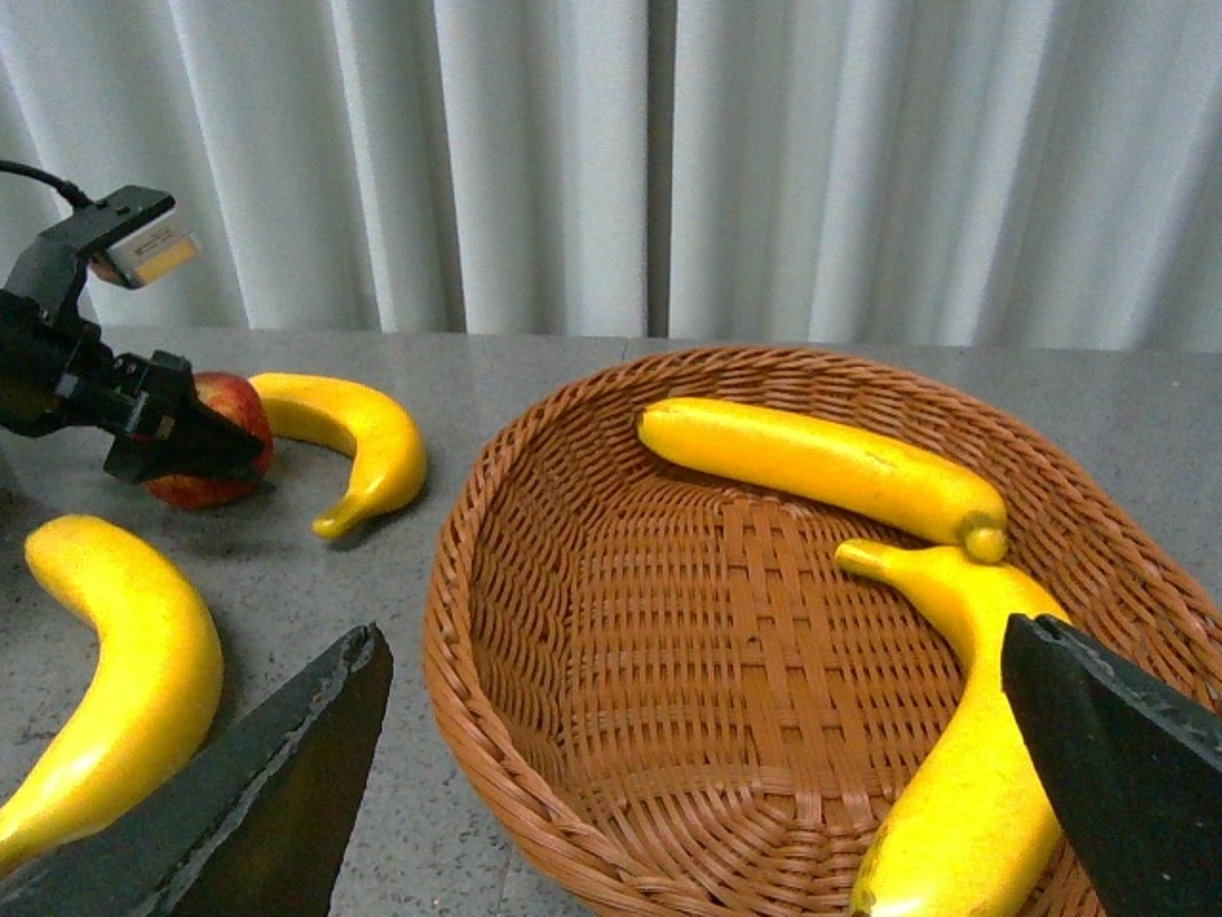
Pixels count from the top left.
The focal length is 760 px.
With respect to the red apple located at (226, 392), is the curved banana located at (875, 476) on the right or the left as seen in the photo?
Right.
Ignoring left and right, is the banana basket located at (694, 715) up or down from the curved banana located at (875, 476) in the picture?
Down.
Which side of the image would the red apple located at (226, 392) move toward on its way to the banana basket located at (694, 715), the left or the right?
Right.
